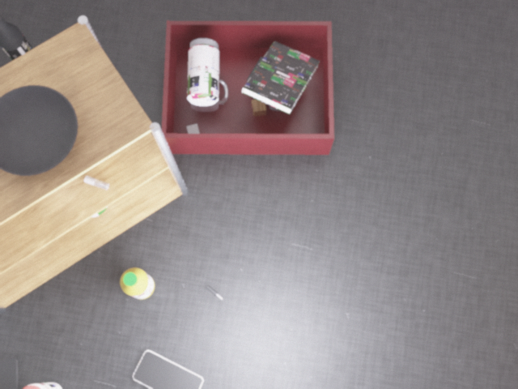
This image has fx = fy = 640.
**Of the spot at pixel (121, 225) and the battery at (96, 182), which has the smaller depth?**
the battery at (96, 182)

**Estimate the camera's range to the book at (281, 77). In m, please.**
1.52 m

**the depth at the phone at (164, 374)? In m, please.**
1.47 m

**How far away from the viewer does the block at (258, 108) sit? In m, please.**
1.60 m

**Estimate depth: the spot at pixel (183, 121). In m, please.**
1.63 m

**Find the depth of the spot at pixel (85, 307). In m, please.**
1.51 m

**Please verify whether the lens is less than 4 m from the spot at pixel (261, 14). Answer yes or no.**
yes

**How much distance separates the camera from the spot at pixel (453, 289)? In m, please.**
1.52 m

